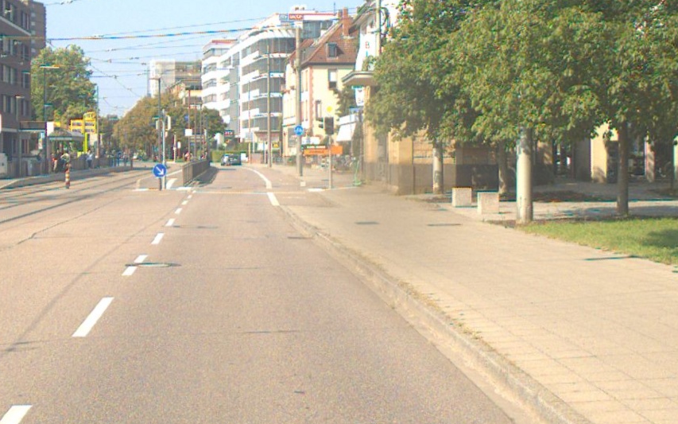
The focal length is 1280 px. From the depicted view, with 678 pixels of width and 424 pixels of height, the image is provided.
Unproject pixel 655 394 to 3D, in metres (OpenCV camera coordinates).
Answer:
(1.86, 1.01, 7.81)

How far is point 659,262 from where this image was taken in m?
15.7

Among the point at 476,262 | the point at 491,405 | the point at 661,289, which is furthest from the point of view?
the point at 476,262

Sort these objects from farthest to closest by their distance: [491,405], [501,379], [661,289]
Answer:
[661,289], [501,379], [491,405]

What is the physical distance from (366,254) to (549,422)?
1125 cm

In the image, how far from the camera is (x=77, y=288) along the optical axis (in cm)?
1456

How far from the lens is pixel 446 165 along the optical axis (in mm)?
46204

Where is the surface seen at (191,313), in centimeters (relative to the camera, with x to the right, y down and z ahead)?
(-143, 93, 1237)

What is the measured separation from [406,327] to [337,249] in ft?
33.0

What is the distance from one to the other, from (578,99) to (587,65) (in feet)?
7.42

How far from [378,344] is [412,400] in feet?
7.92

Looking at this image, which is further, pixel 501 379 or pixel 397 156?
pixel 397 156

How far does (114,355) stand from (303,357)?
4.71 feet

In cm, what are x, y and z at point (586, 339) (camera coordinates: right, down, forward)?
(184, 90, 986)

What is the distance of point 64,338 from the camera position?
10556mm

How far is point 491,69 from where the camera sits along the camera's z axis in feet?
88.0

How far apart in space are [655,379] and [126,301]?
645 centimetres

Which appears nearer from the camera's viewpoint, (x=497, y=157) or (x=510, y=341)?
(x=510, y=341)

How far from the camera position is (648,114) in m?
30.2

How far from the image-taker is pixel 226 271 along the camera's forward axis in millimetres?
16737

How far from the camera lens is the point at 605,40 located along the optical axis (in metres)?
25.5

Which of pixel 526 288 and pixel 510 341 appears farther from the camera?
pixel 526 288

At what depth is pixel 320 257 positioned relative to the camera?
19891 millimetres
